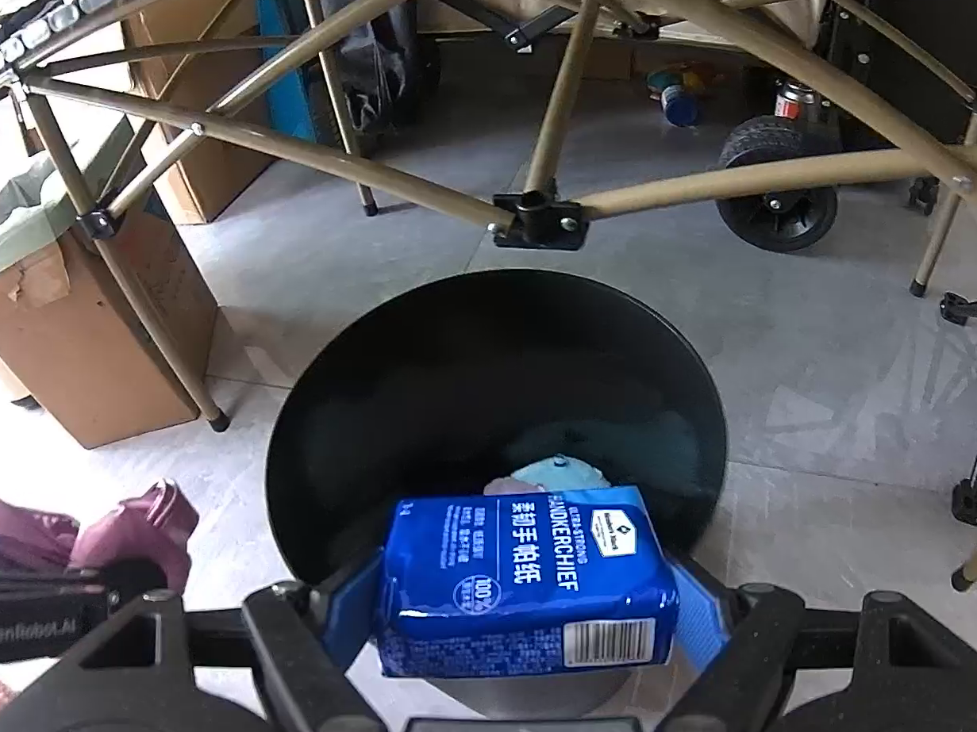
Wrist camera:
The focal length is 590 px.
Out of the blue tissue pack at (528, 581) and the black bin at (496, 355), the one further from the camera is the black bin.
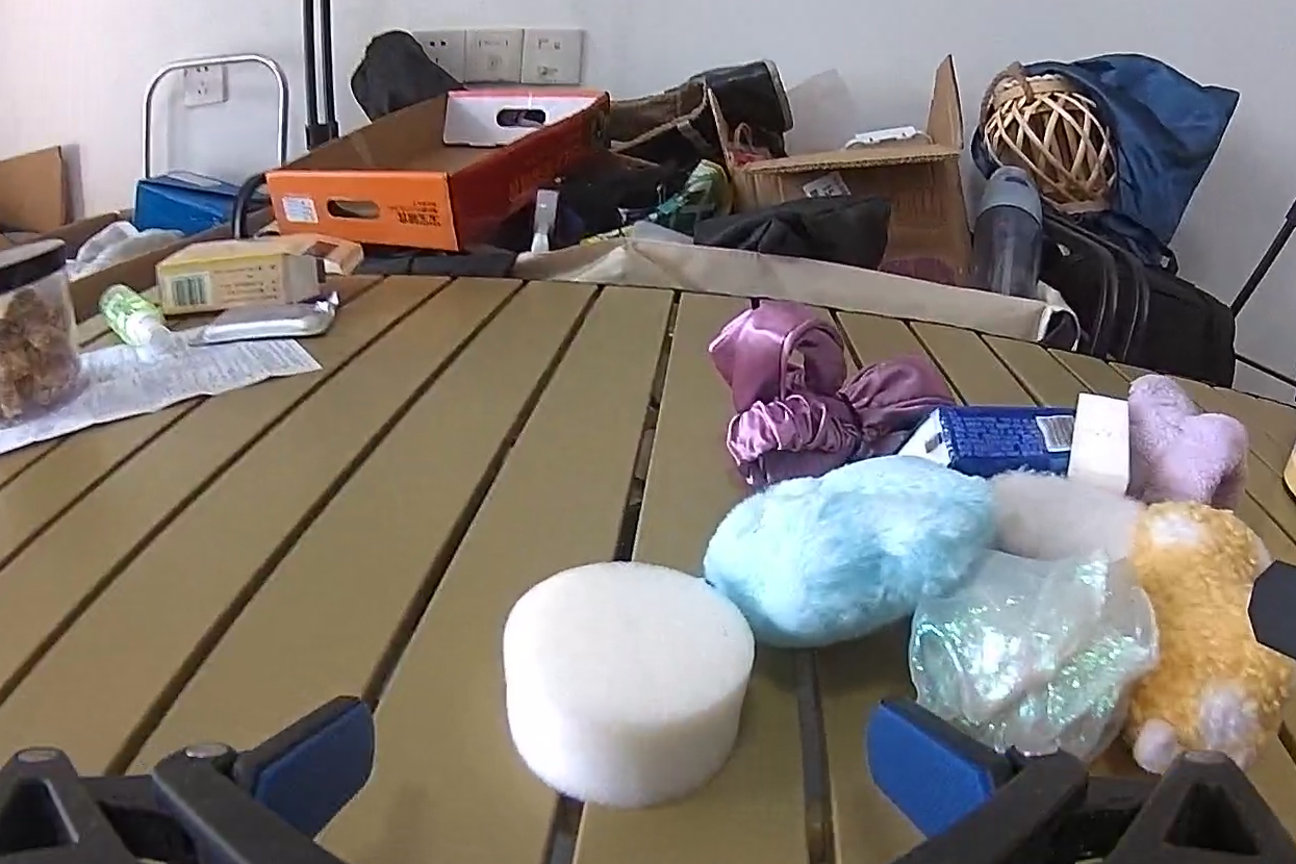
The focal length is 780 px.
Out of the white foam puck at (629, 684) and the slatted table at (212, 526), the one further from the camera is the slatted table.
